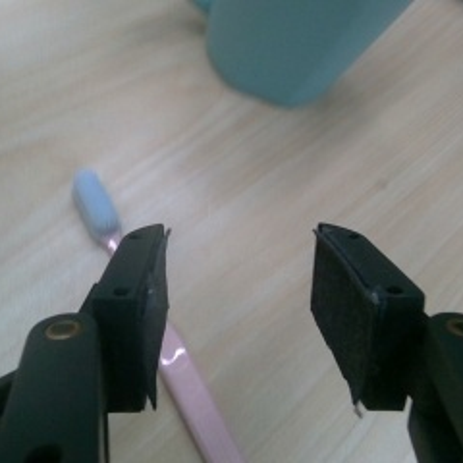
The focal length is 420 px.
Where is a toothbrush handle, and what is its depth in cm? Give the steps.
Pixel: (199, 409)
Edges: (178, 405), (207, 390)
Span in pixels = √((207 - 178)² + (405 - 390)²) = 33 px
Actual span ≈ 1.2 cm
Depth = focal length · actual span / span in pixels = 420 · 1.2 / 33 = 15.3 cm
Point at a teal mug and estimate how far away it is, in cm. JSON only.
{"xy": [284, 43], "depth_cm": 17.0}
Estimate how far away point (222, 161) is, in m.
0.194
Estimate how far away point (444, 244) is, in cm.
20.7
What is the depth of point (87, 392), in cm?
5.5
